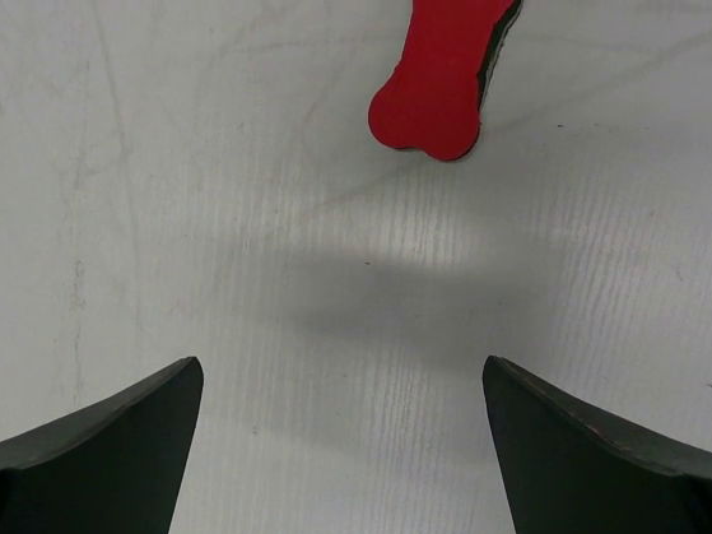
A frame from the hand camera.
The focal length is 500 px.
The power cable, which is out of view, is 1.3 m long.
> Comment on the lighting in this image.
The lighting is dim and uneven, with a soft shadow across the middle of the surface.
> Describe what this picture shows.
A red, bone-shaped object with a dark edge lies on a scuffed, whitish surface at the top of the view, with two dark gripper fingers reaching in from the lower corners.
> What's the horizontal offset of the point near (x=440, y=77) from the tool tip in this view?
right: 0.034 m
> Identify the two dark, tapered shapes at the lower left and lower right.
Gripper fingers
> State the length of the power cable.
The power cable is 1.3 m long.
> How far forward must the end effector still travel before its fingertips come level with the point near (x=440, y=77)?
0.092 m
